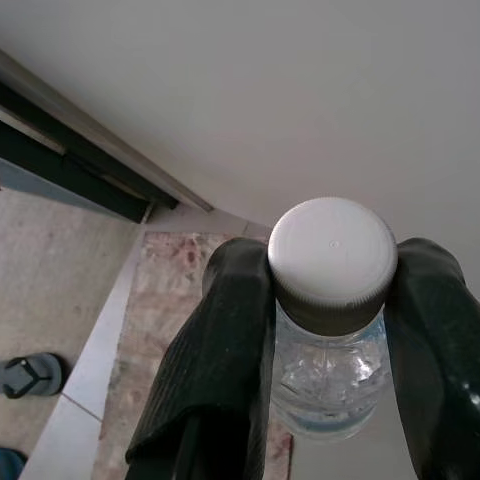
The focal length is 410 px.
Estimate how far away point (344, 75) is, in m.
0.22
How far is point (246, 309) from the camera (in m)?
0.07
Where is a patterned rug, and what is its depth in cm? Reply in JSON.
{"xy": [167, 299], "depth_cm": 88.7}
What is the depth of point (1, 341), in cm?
101.1
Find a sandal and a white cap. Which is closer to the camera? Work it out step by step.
Sandal: at (21, 374), depth ≈ 93.2 cm
White cap: at (332, 251), depth ≈ 8.3 cm
Depths: 8.3 < 93.2
Answer: white cap
